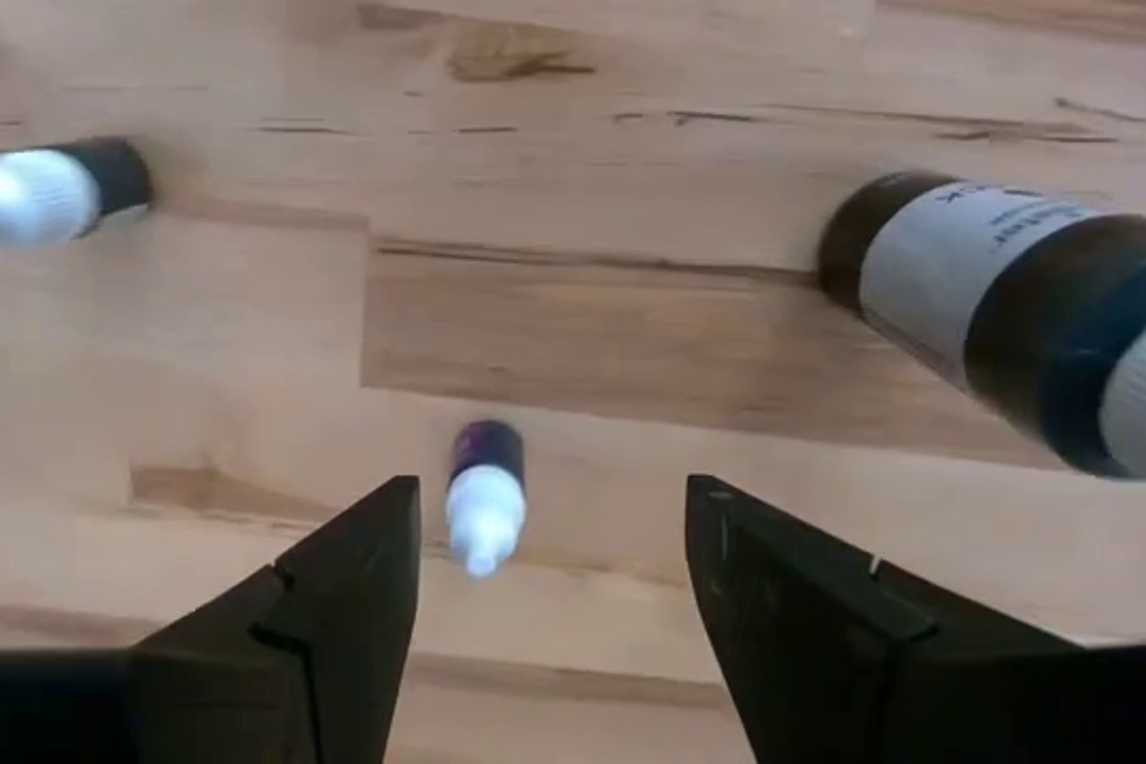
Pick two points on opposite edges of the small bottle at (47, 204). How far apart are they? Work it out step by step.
True span ≈ 1.8 cm
Endpoints: (38, 149), (55, 243)
Span in pixels = sqrt((55 - 38)^2 + (243 - 149)^2) = 96 px
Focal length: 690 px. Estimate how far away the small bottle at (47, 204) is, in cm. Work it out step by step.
Distance from the camera = focal length * true span / span in pixels = 690 * 1.8 / 96 = 12.9 cm
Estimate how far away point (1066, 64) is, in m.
0.14
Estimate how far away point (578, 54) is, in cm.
14.2
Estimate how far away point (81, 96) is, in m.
0.15
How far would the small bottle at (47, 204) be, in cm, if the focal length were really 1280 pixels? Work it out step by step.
Distance from the camera = focal length * true span / span in pixels = 1280 * 1.8 / 96 = 24.0 cm
